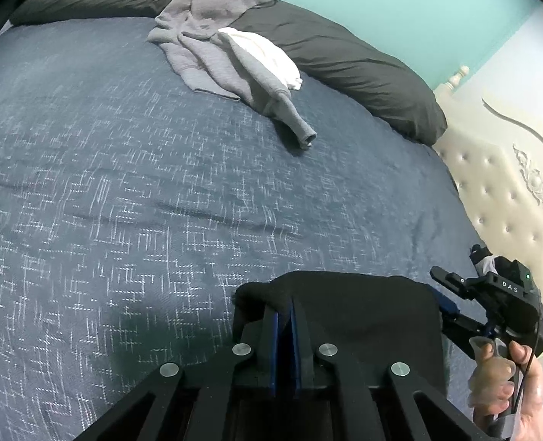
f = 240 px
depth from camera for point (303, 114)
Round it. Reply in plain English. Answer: Around 42 cm.
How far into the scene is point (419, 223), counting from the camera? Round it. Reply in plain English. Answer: Estimated at 42 cm.
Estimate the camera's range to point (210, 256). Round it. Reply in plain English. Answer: The depth is 16 cm.
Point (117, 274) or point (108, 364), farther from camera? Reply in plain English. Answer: Point (117, 274) is more distant.
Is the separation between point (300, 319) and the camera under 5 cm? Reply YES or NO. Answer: NO.
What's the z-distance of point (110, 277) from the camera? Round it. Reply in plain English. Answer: Somewhere near 12 cm.
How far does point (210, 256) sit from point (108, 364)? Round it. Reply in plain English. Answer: Just about 10 cm.
